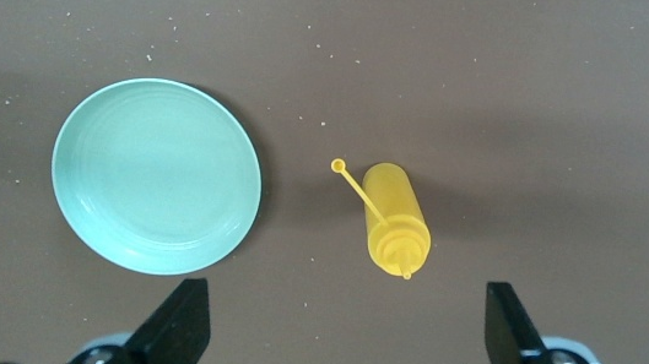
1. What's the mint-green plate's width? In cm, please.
19.7
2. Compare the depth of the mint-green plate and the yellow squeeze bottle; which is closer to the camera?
yellow squeeze bottle
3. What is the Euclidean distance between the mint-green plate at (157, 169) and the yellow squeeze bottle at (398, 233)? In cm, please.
27.2
